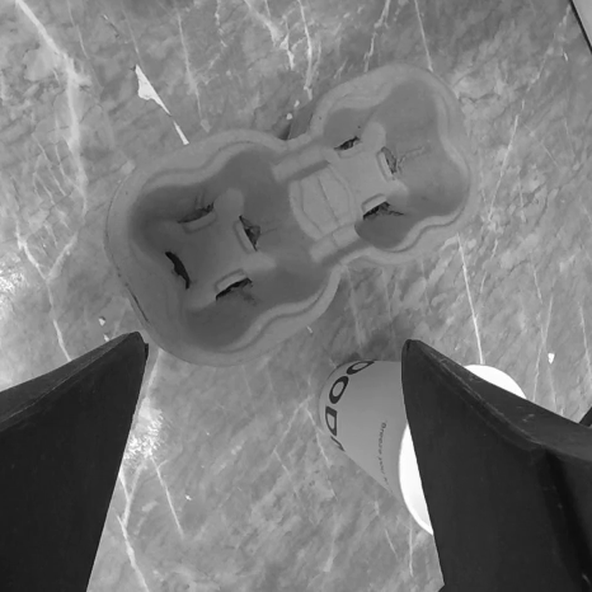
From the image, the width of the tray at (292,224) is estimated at 0.091 m.
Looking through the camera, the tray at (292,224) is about 0.260 m away.
